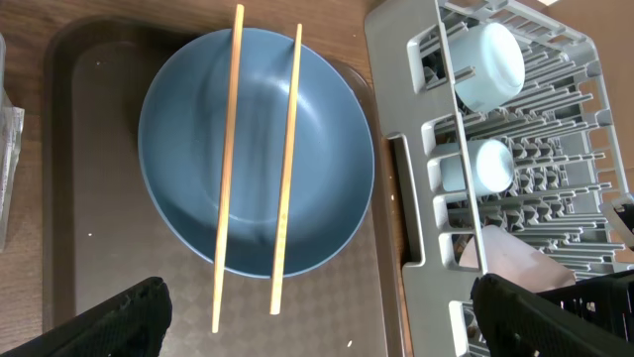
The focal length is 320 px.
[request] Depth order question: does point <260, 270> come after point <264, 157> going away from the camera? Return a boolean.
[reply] false
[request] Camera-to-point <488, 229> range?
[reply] The image puts point <488, 229> at a depth of 334 millimeters.
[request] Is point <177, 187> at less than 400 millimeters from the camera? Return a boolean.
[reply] true
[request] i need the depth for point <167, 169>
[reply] Looking through the camera, point <167, 169> is about 244 millimeters away.
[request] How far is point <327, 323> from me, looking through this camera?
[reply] Point <327, 323> sits 313 millimeters from the camera.
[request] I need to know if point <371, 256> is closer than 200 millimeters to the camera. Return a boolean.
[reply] false
